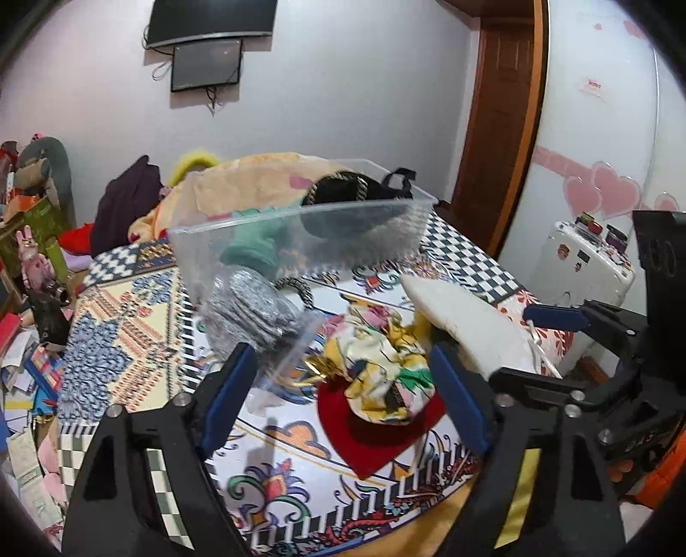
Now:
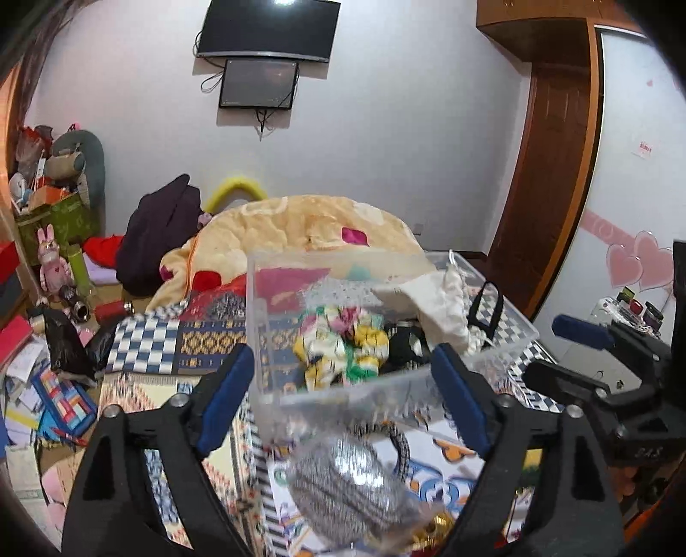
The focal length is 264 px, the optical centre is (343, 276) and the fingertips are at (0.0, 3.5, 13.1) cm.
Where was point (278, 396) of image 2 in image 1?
[187, 228]
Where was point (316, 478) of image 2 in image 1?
[219, 305]
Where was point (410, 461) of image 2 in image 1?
[315, 307]
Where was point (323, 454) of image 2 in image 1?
[226, 282]
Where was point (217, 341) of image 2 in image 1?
[167, 248]
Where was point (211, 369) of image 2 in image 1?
[160, 266]
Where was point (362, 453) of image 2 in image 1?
[255, 276]
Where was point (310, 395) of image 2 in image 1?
[210, 225]
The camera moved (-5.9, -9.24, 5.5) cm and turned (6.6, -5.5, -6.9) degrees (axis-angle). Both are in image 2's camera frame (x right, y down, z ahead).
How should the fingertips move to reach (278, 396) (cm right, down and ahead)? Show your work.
Same point in image 1: (187, 228)
Lens distortion: too large to triangulate
Estimated depth: about 12.8 cm
Right of the camera: about -3.5 cm
Down from the camera: about 6.4 cm
Offset = (right, down, depth) - fingertips = (-3.5, 6.4, 12.8) - (0.0, 3.5, 13.1) = (-3.5, 2.9, -0.3) cm
Between the fingers? no
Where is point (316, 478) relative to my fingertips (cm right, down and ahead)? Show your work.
Same point in image 1: (219, 305)
Lens distortion: too large to triangulate
Estimated depth: about 12.1 cm
Right of the camera: about -1.6 cm
Down from the camera: about 11.9 cm
Offset = (right, down, depth) - fingertips = (-1.6, 11.9, 12.1) - (0.0, 3.5, 13.1) = (-1.6, 8.4, -1.0) cm
Between the fingers? no
